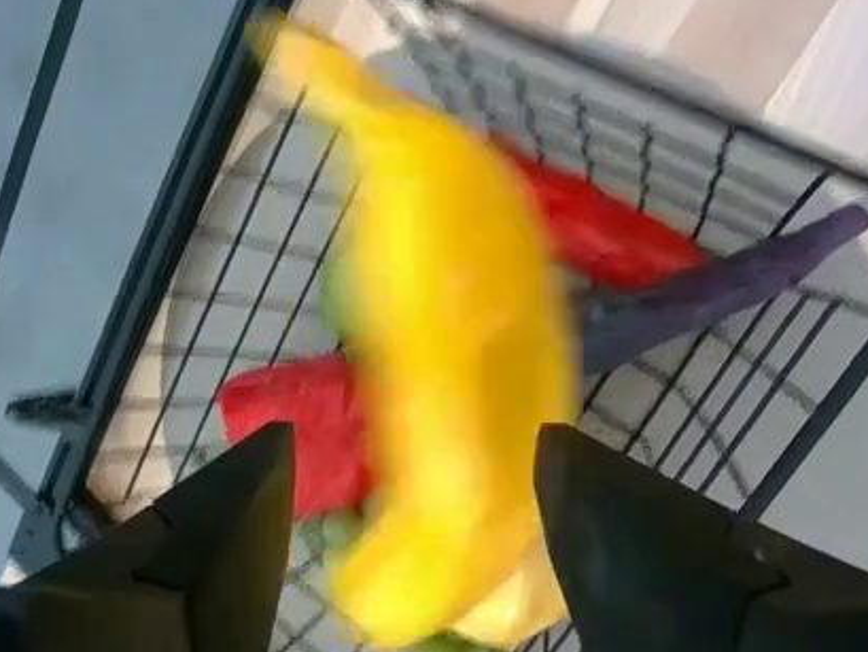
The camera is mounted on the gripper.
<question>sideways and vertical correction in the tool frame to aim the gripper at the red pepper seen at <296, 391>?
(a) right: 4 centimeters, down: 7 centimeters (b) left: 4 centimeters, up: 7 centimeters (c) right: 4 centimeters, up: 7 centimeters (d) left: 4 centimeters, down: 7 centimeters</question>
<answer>(d)</answer>
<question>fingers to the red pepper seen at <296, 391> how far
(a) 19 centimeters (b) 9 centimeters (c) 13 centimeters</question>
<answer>(a)</answer>
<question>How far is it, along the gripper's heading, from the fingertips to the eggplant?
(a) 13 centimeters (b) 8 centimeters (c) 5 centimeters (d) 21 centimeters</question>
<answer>(a)</answer>
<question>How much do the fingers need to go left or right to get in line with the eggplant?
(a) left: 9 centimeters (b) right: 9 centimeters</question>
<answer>(b)</answer>
